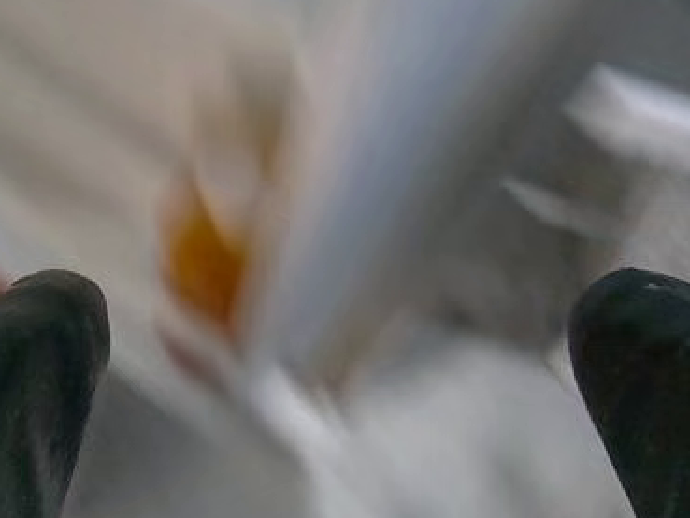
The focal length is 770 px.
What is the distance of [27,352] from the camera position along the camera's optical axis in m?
0.072

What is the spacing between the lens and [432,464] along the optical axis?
2.833 feet

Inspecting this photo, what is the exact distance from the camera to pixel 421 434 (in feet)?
2.853

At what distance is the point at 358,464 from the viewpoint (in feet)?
2.801

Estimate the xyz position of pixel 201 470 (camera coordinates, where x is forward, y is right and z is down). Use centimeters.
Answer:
(84.2, -16.3, 23.7)

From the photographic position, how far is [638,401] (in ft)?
0.285

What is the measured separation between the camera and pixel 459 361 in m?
0.904

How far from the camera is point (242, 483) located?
834 millimetres

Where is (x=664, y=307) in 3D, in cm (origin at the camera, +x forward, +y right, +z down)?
(8.8, 3.6, 0.6)

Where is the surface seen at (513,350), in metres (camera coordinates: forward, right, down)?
(0.922, 0.198, 0.109)

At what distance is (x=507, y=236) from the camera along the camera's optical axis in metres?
0.944

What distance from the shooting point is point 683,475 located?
0.261 feet
